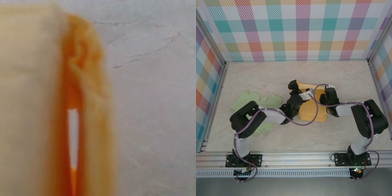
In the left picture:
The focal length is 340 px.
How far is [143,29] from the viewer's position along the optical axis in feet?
0.522

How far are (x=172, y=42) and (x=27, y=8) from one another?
0.073 meters

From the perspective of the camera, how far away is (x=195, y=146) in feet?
0.426

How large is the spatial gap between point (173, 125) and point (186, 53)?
0.034 metres

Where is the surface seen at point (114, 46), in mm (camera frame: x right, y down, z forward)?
(7, -23, 157)

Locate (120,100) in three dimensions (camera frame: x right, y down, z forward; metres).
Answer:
(0.009, 0.001, 0.143)

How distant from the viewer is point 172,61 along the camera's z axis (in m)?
0.149

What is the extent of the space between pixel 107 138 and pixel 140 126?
14mm

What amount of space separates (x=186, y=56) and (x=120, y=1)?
44 millimetres

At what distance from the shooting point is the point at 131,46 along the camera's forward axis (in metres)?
0.155

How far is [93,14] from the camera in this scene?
0.167 m

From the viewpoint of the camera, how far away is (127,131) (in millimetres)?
136

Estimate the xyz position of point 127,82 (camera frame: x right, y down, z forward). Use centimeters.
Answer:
(1.2, -0.7, 14.7)

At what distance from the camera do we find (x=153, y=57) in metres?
0.151

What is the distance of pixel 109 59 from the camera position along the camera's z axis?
154 mm

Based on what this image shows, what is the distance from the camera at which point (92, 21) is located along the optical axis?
0.165 metres
